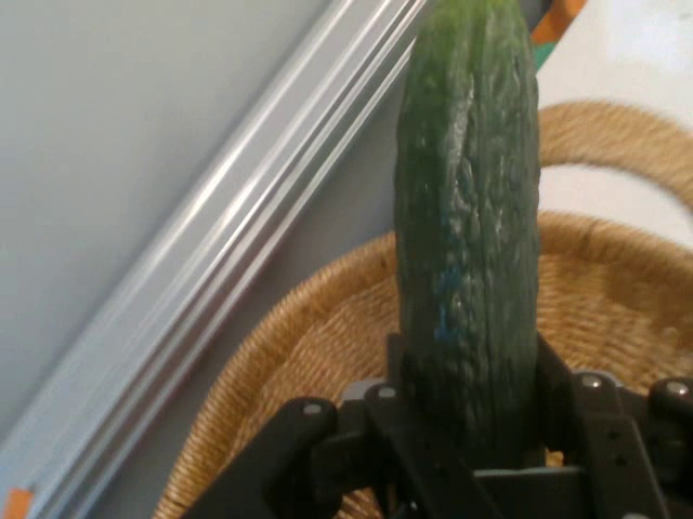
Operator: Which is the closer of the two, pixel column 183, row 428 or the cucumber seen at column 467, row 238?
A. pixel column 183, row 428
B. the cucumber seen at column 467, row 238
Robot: B
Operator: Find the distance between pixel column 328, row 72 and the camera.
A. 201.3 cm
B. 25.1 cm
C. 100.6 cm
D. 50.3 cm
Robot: D
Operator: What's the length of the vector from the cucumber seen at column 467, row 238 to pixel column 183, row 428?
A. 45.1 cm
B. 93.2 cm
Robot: A
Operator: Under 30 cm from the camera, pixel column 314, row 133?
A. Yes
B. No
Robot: B
